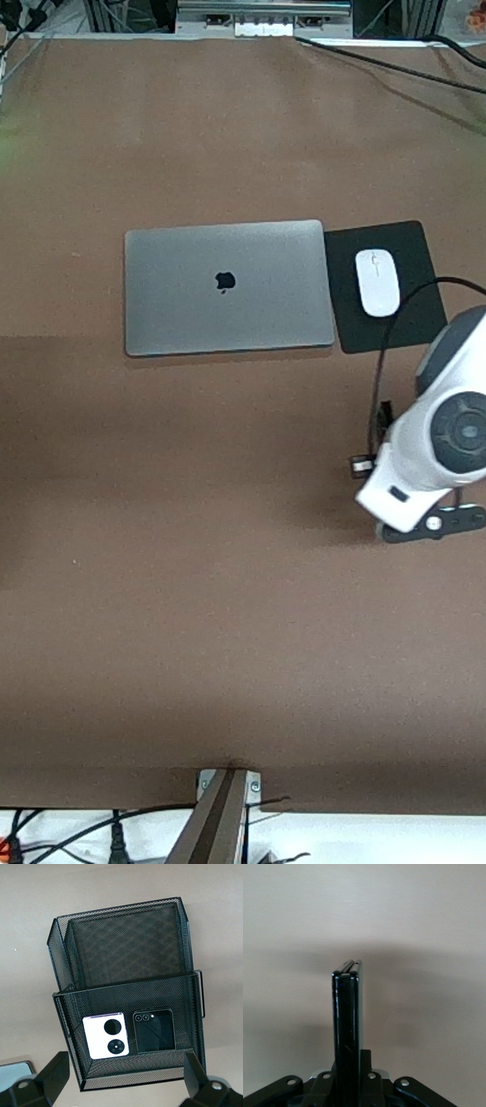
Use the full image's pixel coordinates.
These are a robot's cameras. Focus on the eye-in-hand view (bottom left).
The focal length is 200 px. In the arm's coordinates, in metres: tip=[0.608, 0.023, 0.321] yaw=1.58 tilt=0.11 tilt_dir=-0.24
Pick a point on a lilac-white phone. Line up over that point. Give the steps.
Lilac-white phone: at (106, 1035)
Spot straight below the gripper: (139, 982)
Gap right in the picture ≈ -0.057 m
Gap up in the picture ≈ -0.070 m
Picture right, in the arm's axes = (cos(yaw), sin(yaw)) = (cos(1.58), sin(1.58)) = (-0.009, 1.000)
Picture up, in the arm's axes = (-sin(yaw), cos(yaw)) = (-1.000, -0.009)
Move = gap right * picture right + gap up * picture up = -0.057 * (-0.009, 1.000) + (-0.070) * (-1.000, -0.009) = (0.071, -0.056) m
Target = tip + move = (0.608, 0.023) + (0.071, -0.056) = (0.679, -0.033) m
Distance to move = sqrt(0.071^2 + (-0.056)^2) = 0.090 m
Lined up before the move (within 0.02 m)? 0.090 >= 0.02, so no
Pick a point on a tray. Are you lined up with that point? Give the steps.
Tray: at (130, 1082)
Spot straight below the gripper: (139, 982)
Gap right in the picture ≈ -0.015 m
Gap up in the picture ≈ -0.171 m
Picture right, in the arm's axes = (cos(yaw), sin(yaw)) = (cos(1.58), sin(1.58)) = (-0.009, 1.000)
Picture up, in the arm's axes = (-sin(yaw), cos(yaw)) = (-1.000, -0.009)
Move = gap right * picture right + gap up * picture up = -0.015 * (-0.009, 1.000) + (-0.171) * (-1.000, -0.009) = (0.171, -0.013) m
Target = tip + move = (0.608, 0.023) + (0.171, -0.013) = (0.779, 0.010) m
Distance to move = sqrt(0.171^2 + (-0.013)^2) = 0.171 m
Lined up (within 0.02 m)? 0.171 >= 0.02, so no
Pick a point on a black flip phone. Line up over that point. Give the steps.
Black flip phone: at (154, 1031)
Spot straight below the gripper: (139, 982)
Gap right in the picture ≈ 0.030 m
Gap up in the picture ≈ -0.064 m
Picture right, in the arm's axes = (cos(yaw), sin(yaw)) = (cos(1.58), sin(1.58)) = (-0.009, 1.000)
Picture up, in the arm's axes = (-sin(yaw), cos(yaw)) = (-1.000, -0.009)
Move = gap right * picture right + gap up * picture up = 0.030 * (-0.009, 1.000) + (-0.064) * (-1.000, -0.009) = (0.064, 0.031) m
Target = tip + move = (0.608, 0.023) + (0.064, 0.031) = (0.672, 0.054) m
Distance to move = sqrt(0.064^2 + 0.031^2) = 0.071 m
Lined up before the move (within 0.02 m)? 0.071 >= 0.02, so no
